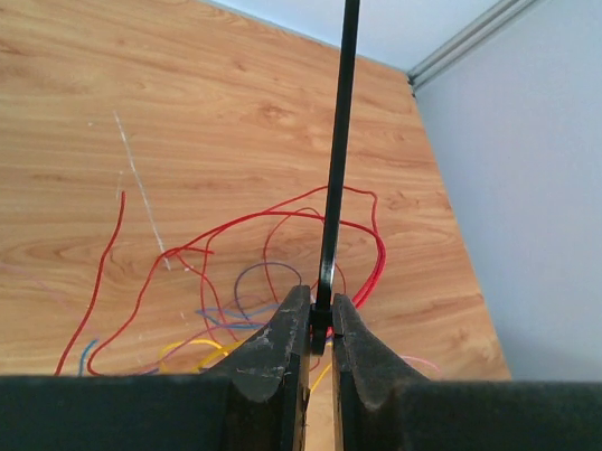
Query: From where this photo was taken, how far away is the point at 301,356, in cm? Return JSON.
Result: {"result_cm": 8.8}
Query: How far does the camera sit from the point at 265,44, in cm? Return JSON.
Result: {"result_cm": 62.6}
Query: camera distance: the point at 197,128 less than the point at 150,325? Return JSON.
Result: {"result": false}
